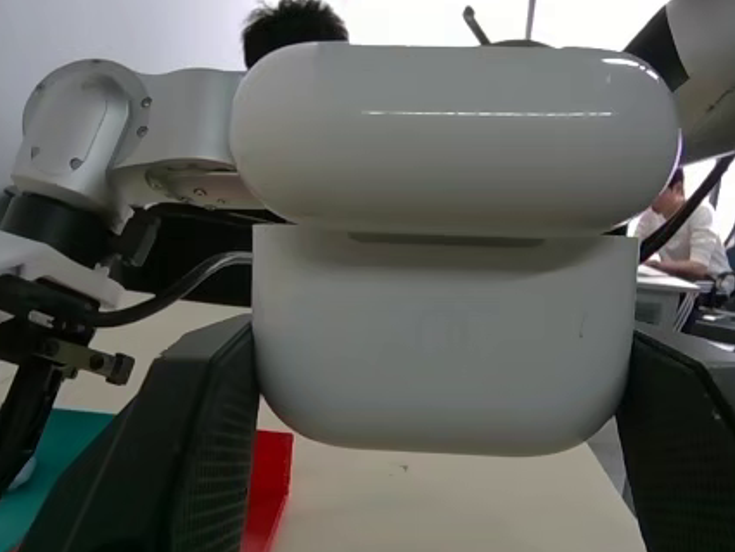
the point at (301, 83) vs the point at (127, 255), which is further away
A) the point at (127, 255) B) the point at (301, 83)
A

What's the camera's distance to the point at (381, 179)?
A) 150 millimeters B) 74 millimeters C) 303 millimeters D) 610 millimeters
B

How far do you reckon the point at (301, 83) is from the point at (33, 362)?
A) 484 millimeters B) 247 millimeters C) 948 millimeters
B

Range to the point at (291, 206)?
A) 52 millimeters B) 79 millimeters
B

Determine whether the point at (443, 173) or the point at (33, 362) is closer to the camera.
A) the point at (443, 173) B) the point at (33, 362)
A

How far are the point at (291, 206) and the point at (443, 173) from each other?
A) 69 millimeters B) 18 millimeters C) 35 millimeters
B

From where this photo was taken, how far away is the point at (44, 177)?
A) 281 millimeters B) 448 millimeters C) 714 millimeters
A

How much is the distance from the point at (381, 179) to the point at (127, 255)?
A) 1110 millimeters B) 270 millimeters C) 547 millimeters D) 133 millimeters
B

